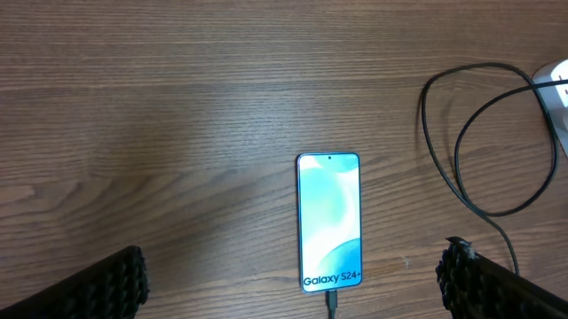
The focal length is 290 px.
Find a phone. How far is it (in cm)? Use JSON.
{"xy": [328, 169], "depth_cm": 32.8}
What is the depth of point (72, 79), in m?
0.273
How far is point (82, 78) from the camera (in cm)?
27.5
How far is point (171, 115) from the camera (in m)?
0.295
